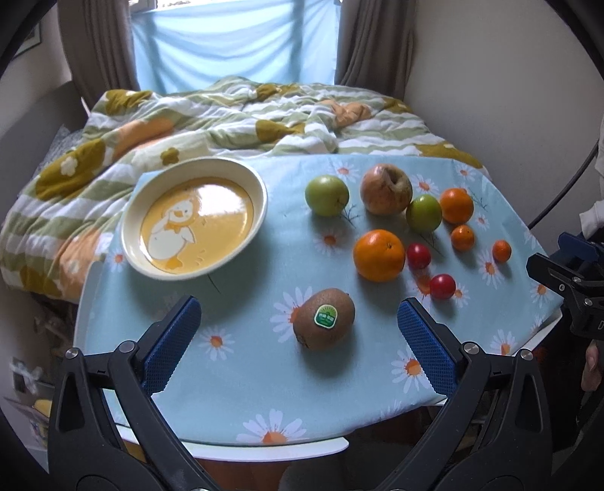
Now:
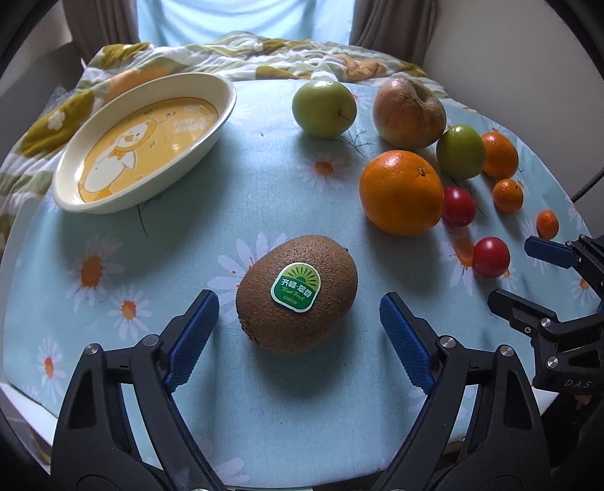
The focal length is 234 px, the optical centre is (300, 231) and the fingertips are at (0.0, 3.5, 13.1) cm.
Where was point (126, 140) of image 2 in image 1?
[176, 215]
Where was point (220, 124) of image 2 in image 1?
[261, 217]
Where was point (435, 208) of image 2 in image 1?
[397, 266]
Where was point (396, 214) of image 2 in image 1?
[375, 270]
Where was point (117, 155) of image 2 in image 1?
[173, 229]
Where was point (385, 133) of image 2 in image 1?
[369, 208]
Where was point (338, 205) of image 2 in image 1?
[341, 265]
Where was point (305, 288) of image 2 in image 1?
[330, 316]
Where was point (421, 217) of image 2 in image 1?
[391, 270]
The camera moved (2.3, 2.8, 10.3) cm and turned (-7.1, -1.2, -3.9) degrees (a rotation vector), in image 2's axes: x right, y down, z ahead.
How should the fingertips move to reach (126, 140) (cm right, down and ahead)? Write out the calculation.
Match in image 1: (176, 215)
Lens distortion: too large to triangulate
Depth ≈ 18.0 cm
Right of the camera ≈ -18.3 cm
Down from the camera ≈ -9.5 cm
Offset = (right, down, depth) − fingertips = (-18.3, -9.5, 18.0) − (0.0, 3.5, 13.1) = (-18.3, -13.0, 4.9) cm
Is that point where the fingertips would close? no
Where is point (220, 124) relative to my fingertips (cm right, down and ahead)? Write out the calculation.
Match in image 1: (261, 217)
Lens distortion: too large to triangulate
Depth ≈ 14.6 cm
Right of the camera ≈ -5.7 cm
Down from the camera ≈ -7.6 cm
Offset = (right, down, depth) − fingertips = (-5.7, -7.6, 14.6) − (0.0, 3.5, 13.1) = (-5.7, -11.1, 1.5) cm
Is that point where the fingertips would close? no
